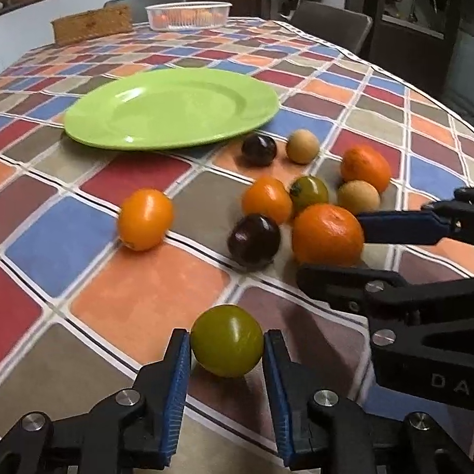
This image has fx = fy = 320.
Ignore everything else; how wide is the green tomato near <225, 339>? No need to be exact. 28 mm
Which is closer to where the photo was taken from, the brown box near <107, 21> or the green plate? The green plate
Estimate the distance that separates the green tomato near <225, 339> and the brown box near <107, 21>. No need to be exact. 1041 mm
Please tell me the depth of the white basket as seen from the camera. No need to be exact. 695 mm
